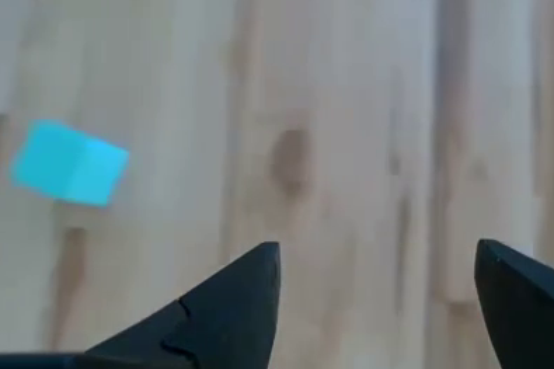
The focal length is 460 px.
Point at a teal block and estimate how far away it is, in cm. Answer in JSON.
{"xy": [68, 164], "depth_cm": 19.2}
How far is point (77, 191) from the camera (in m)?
0.20
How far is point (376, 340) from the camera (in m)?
0.20
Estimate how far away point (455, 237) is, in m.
0.20
